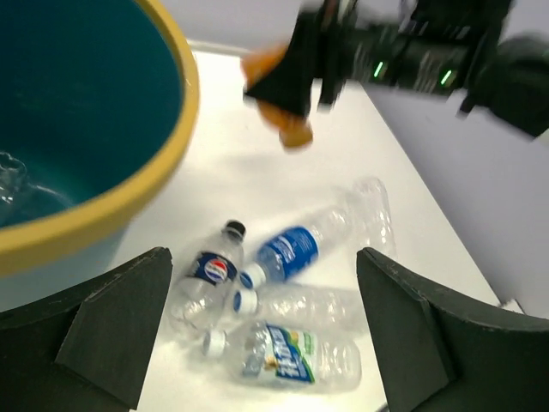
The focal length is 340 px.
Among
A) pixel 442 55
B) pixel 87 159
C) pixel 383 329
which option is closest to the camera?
pixel 383 329

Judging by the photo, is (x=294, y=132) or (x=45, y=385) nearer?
(x=45, y=385)

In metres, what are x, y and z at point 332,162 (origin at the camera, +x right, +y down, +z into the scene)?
(0.116, -0.100, 0.701)

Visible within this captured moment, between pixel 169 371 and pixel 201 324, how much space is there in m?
0.064

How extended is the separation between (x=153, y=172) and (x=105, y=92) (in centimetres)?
17.0

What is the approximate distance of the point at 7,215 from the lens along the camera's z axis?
1.159 feet

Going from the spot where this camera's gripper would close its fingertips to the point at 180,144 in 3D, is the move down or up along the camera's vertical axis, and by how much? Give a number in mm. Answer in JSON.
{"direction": "up", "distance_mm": 53}

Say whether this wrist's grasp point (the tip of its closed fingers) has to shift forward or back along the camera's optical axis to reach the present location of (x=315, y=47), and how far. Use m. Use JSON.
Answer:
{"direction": "forward", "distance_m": 0.143}

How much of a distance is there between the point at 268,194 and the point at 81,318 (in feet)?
1.610

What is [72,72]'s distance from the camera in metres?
0.283

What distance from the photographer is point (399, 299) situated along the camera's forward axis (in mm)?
95

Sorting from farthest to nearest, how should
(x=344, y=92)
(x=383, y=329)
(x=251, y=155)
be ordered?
(x=344, y=92) > (x=251, y=155) > (x=383, y=329)

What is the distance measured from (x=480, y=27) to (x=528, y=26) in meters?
0.617

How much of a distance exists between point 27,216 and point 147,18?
0.865ft

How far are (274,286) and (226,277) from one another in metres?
0.074

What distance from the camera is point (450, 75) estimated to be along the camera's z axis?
275 millimetres

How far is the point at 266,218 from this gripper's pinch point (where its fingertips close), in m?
0.391

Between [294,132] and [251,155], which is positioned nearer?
[294,132]

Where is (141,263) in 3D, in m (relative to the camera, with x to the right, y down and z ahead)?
(-0.047, 0.018, 0.116)

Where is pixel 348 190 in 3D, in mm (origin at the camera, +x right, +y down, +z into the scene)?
(145, -42, 680)

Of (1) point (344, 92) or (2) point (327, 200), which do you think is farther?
(1) point (344, 92)

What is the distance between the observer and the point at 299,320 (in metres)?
0.427

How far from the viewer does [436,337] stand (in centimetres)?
7.4

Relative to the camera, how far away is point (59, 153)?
14.04 inches

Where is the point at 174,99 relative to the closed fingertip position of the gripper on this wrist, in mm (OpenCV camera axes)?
(-62, -89, 71)

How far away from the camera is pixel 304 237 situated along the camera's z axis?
0.480 meters

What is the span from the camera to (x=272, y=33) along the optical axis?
76.7 cm
